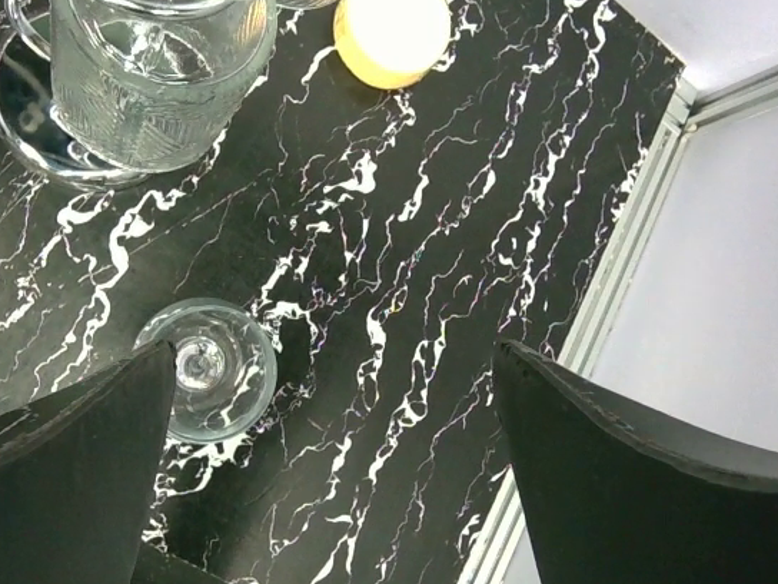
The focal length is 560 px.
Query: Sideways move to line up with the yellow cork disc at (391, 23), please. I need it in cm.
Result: right: 4.7cm
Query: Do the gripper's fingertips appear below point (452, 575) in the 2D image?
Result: no
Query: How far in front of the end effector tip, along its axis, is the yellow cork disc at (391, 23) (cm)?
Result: 40.6cm
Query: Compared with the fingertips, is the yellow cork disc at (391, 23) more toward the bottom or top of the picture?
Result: top
